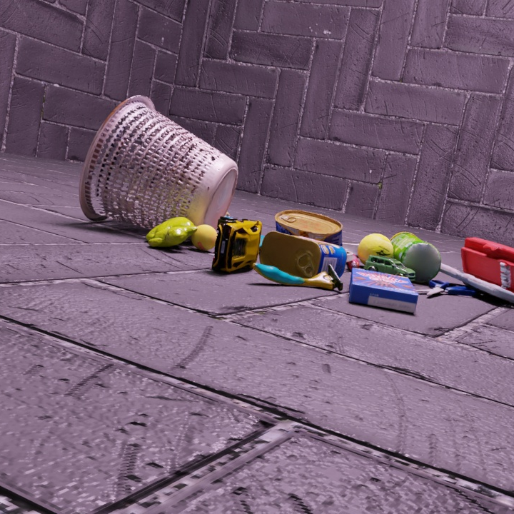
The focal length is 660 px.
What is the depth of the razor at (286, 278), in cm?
85.2
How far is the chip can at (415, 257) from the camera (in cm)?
121.5
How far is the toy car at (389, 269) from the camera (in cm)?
109.7
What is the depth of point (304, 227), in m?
1.258
